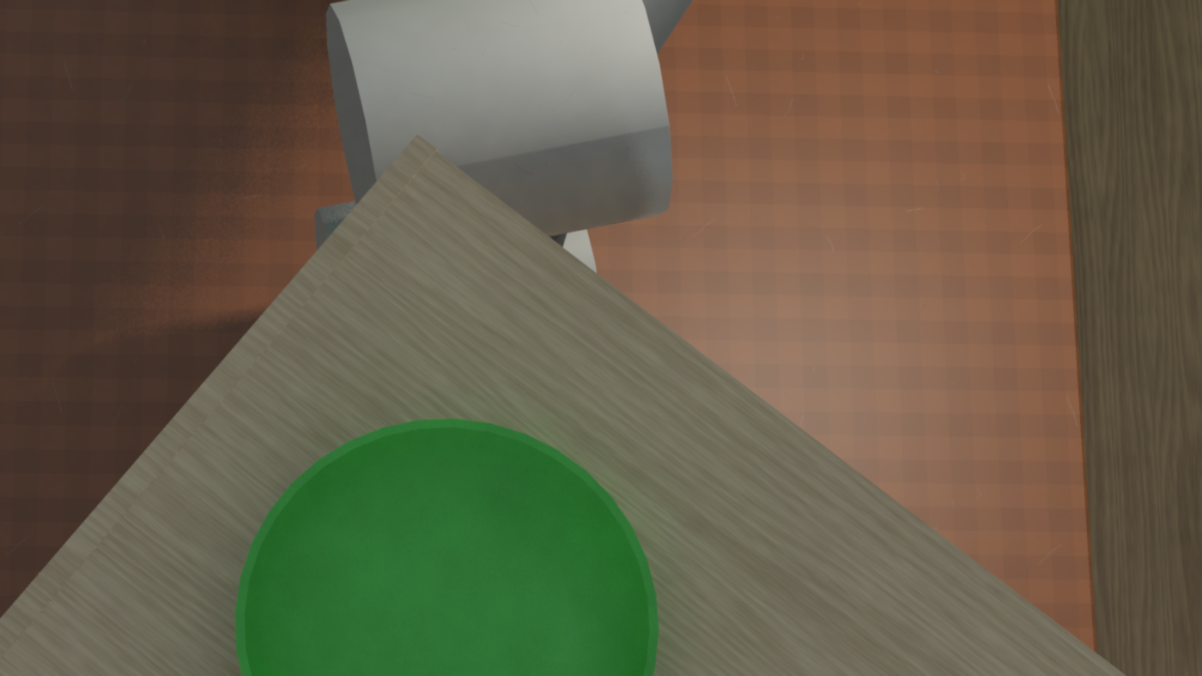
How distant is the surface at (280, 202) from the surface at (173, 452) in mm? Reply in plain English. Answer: That's roughly 582 mm.
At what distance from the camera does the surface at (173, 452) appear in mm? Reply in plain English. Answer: 1086 mm from the camera.
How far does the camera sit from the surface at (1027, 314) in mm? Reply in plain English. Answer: Somewhere near 1680 mm.
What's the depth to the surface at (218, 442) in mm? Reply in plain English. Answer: Roughly 1089 mm from the viewpoint.
